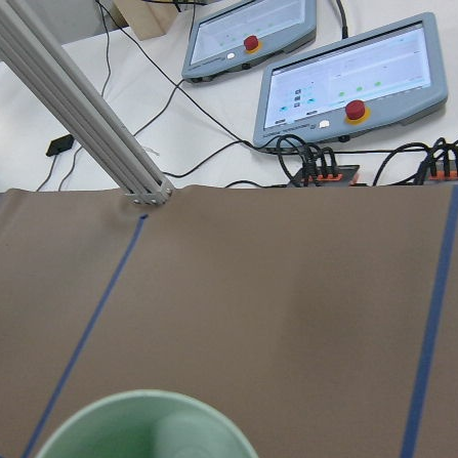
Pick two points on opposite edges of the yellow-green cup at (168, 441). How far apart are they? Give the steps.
True size ≈ 7.4 cm
Edges: (47, 441), (247, 441)
Size in the image = 247 - 47 = 200 px
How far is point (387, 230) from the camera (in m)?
0.482
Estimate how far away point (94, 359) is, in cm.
51.9
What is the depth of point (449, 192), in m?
0.483
